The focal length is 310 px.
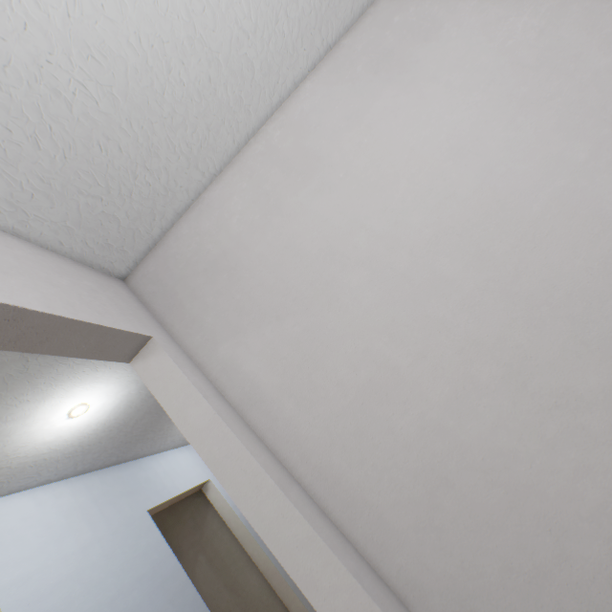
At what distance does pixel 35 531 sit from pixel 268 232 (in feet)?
6.32

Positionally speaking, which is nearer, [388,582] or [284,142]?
[388,582]

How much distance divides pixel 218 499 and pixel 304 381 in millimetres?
2484

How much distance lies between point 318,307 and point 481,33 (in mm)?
1228

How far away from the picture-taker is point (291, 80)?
1.29m

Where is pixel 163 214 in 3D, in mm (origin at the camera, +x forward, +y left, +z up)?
(1246, 578, 372)

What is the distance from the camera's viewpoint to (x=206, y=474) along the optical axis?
2.87m

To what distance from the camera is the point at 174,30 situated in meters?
0.89

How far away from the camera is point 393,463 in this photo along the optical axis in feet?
2.89

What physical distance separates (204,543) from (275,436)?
8.86ft

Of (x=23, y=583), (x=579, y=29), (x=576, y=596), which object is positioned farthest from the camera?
(x=23, y=583)

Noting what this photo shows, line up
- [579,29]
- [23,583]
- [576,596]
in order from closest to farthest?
[576,596], [579,29], [23,583]

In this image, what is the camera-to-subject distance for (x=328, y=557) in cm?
75

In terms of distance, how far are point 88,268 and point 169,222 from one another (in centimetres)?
35

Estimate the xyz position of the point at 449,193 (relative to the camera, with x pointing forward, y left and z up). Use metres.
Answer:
(1.04, -0.49, 0.38)

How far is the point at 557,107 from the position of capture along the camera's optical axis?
1.03m

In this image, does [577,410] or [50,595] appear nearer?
[577,410]

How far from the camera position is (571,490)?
0.77 meters

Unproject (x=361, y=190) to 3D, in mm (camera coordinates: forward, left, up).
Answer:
(1131, -207, 426)

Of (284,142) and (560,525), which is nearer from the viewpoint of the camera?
(560,525)

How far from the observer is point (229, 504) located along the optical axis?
276cm

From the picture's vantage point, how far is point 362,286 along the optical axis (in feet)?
3.40

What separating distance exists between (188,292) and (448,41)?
142cm
